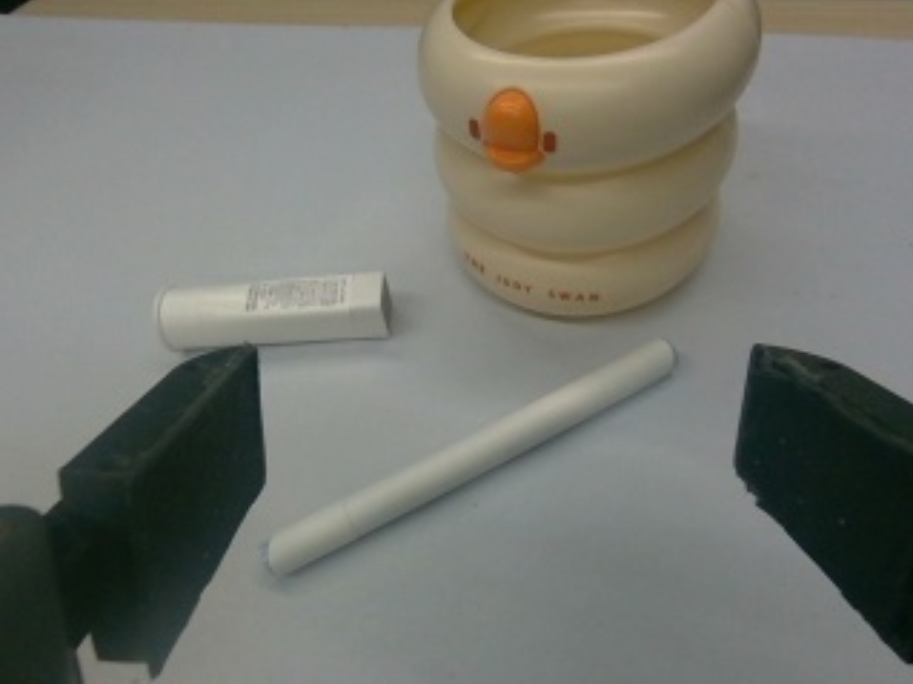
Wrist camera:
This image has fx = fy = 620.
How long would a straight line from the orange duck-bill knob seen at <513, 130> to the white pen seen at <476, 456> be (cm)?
9.7 cm
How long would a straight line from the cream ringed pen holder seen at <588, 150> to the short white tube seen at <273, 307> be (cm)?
12.7 cm
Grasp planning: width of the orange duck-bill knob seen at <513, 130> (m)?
0.017 m
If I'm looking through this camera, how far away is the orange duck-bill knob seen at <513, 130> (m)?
0.168 m
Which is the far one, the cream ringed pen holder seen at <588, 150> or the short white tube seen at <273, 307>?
The short white tube
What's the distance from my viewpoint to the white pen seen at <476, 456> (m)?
0.193 m
